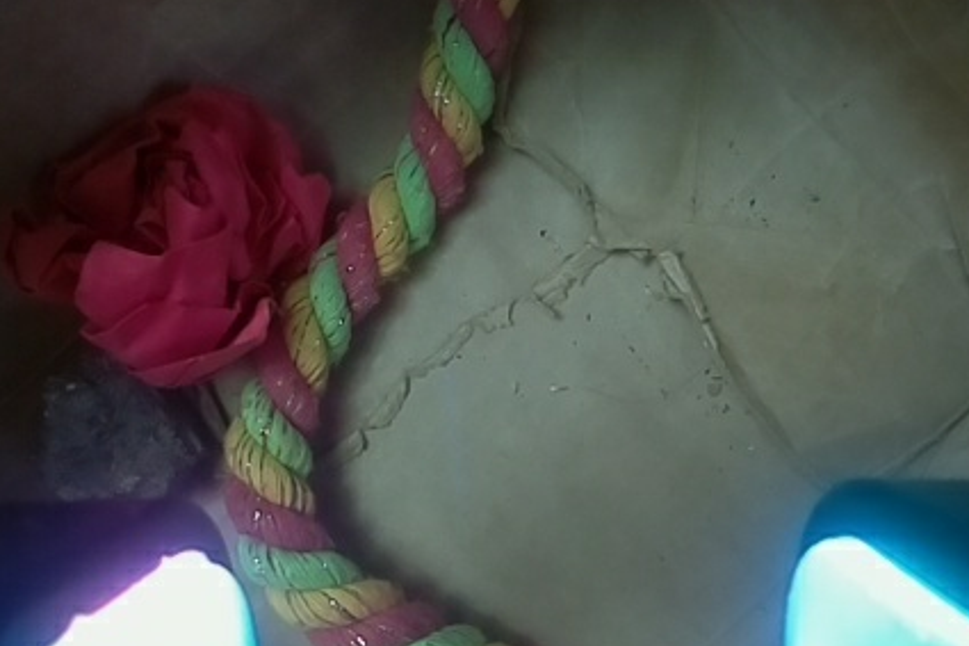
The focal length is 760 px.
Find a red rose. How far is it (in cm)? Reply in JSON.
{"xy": [165, 229], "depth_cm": 13.2}
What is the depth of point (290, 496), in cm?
14.8
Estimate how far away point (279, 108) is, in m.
0.166
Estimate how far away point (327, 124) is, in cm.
16.8
